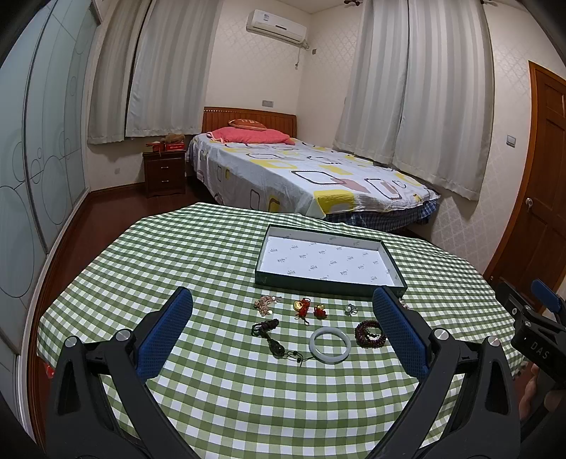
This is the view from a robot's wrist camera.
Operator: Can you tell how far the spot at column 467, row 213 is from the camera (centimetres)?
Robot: 133.2 centimetres
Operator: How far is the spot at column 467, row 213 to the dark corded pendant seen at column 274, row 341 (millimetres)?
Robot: 1881 millimetres
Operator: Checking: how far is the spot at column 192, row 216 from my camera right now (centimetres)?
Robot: 65.4 centimetres
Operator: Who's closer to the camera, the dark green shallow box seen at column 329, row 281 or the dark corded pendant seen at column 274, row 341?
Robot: the dark corded pendant
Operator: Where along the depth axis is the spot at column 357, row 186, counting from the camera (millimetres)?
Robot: 1051 millimetres
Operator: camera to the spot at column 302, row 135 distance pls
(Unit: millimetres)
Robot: 2909 millimetres
